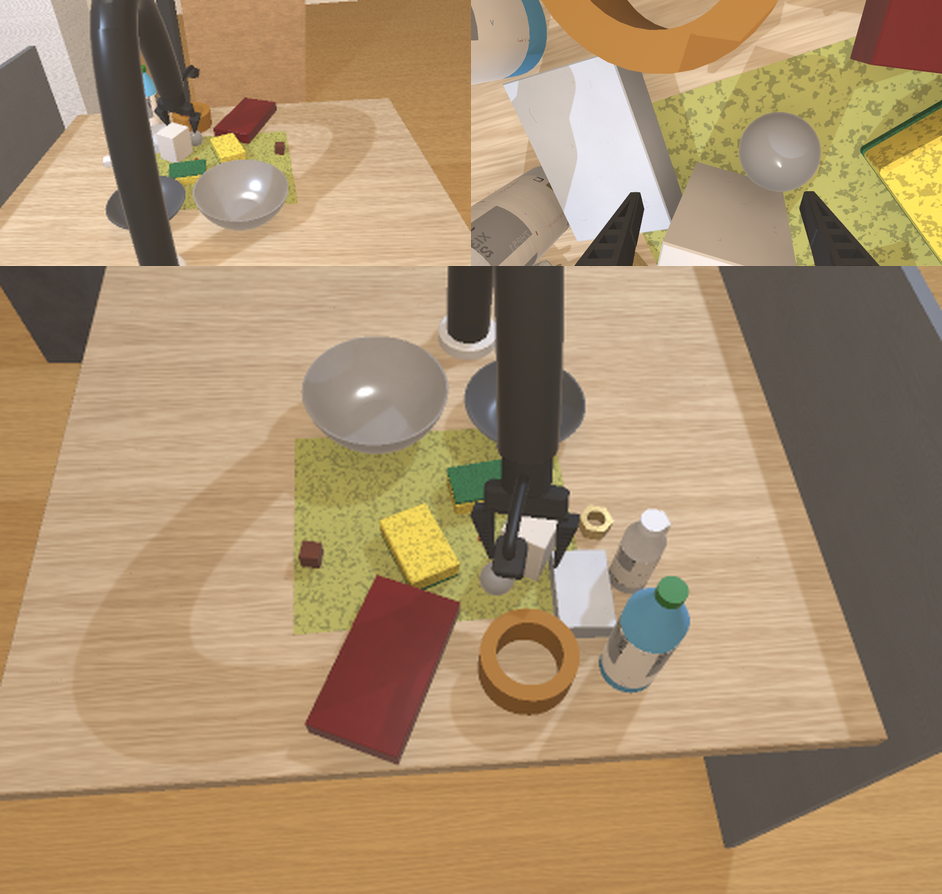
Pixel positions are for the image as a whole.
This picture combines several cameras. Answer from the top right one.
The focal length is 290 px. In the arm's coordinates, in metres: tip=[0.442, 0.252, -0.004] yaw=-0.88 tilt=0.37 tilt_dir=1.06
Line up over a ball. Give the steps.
Ball: pixel (780, 151)
Spot straight below the gripper: (730, 152)
Offset right in the image ≈ 0.025 m
Offset up in the image ≈ 0.019 m
Image right, in the arm's axes = (cos(yaw), sin(yaw)) = (cos(-0.88), sin(-0.88)) = (0.637, -0.771)
Image up, in the arm's axes = (-sin(yaw), cos(yaw)) = (0.771, 0.637)
Move = offset right × image right + offset up × image up = 0.025 × (0.637, -0.771) + 0.019 × (0.771, 0.637) = (0.031, -0.007) m
Goal = tip + move = (0.442, 0.252) + (0.031, -0.007) = (0.473, 0.245) m
Length of the move = √(0.031² + (-0.007)²) = 0.032 m
Lined up before moving (within 0.02 m)? 0.032 ≥ 0.02, so no
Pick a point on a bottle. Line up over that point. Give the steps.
Bottle: pixel (516, 222)
Spot straight below the gripper: (730, 152)
Offset right in the image ≈ -0.115 m
Offset up in the image ≈ -0.026 m
Image right, in the arm's axes = (cos(yaw), sin(yaw)) = (cos(-0.88), sin(-0.88)) = (0.637, -0.771)
Image up, in the arm's axes = (-sin(yaw), cos(yaw)) = (0.771, 0.637)
Move = offset right × image right + offset up × image up = -0.115 × (0.637, -0.771) + (-0.026) × (0.771, 0.637) = (-0.093, 0.072) m
Goal = tip + move = (0.442, 0.252) + (-0.093, 0.072) = (0.349, 0.324) m
Length of the move = √((-0.093)² + 0.072²) = 0.118 m
Lined up before moving (within 0.02 m)? 0.118 ≥ 0.02, so no
